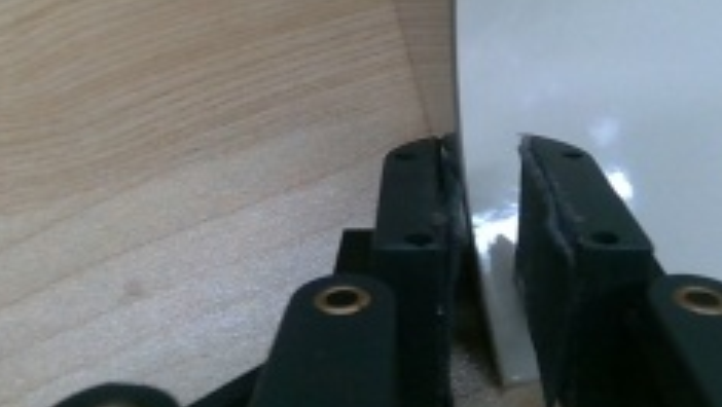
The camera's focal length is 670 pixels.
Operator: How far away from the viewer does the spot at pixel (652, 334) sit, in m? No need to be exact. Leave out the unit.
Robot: 0.07
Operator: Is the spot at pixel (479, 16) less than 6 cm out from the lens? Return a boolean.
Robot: False
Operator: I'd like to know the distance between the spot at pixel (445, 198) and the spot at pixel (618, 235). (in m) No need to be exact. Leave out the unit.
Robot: 0.02
